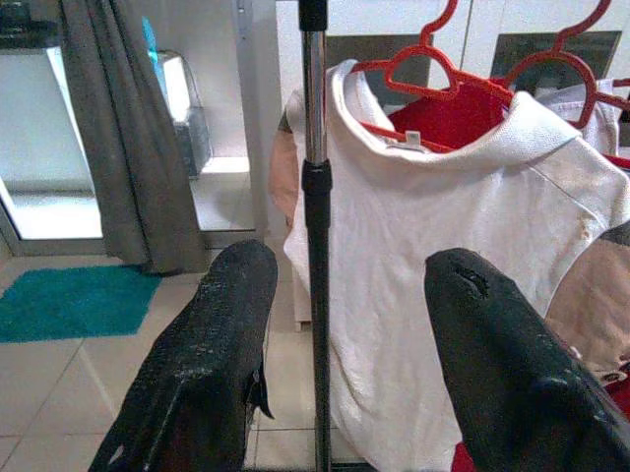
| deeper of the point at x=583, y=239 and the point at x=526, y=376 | point at x=583, y=239 |
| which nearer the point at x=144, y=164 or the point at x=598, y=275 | point at x=598, y=275 |
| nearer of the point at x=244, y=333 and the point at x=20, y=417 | point at x=244, y=333 |
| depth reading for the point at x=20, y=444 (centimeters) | 91 |
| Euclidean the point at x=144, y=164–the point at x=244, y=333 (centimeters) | 116 |
